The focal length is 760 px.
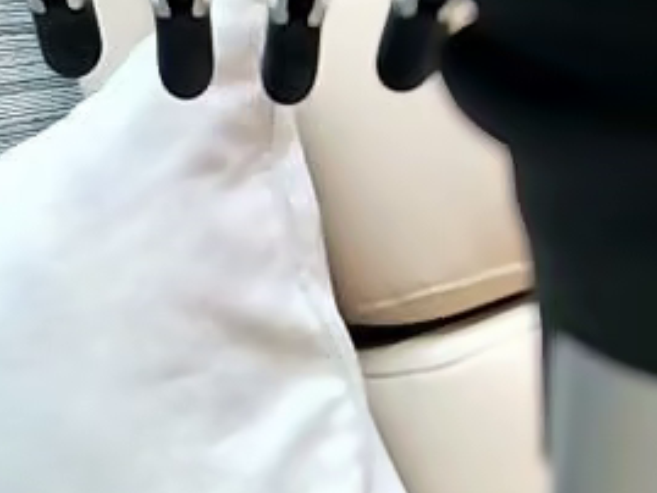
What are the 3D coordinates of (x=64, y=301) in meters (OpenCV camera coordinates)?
(-0.137, 0.028, 0.395)

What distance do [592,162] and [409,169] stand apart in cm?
32.9

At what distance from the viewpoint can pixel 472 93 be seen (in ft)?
0.21

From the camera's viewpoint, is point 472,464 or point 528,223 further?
point 472,464

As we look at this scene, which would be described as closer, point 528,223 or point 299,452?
point 528,223

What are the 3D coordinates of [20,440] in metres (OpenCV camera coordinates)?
(-0.171, 0.107, 0.427)

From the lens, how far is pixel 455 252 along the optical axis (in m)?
0.39

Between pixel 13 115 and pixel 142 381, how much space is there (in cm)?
33.7

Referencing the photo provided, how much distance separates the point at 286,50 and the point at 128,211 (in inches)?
8.35

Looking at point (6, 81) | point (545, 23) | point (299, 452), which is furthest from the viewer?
point (6, 81)

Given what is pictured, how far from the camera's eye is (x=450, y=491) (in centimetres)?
39.6

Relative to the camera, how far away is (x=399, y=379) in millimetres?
403

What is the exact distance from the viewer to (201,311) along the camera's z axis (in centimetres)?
36.0

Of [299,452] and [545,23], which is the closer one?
[545,23]

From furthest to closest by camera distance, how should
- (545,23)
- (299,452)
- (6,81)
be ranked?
(6,81), (299,452), (545,23)

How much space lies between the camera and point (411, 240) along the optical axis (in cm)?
39.0

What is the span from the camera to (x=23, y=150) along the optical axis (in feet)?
1.42

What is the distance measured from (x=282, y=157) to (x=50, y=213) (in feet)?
0.45

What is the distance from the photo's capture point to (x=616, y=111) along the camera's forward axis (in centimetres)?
5.4

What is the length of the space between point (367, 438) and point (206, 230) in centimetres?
12.1

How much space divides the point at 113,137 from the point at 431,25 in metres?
0.26

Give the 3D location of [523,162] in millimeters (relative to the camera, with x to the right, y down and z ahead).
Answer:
(16, -7, 62)

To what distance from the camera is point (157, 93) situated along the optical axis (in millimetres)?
355
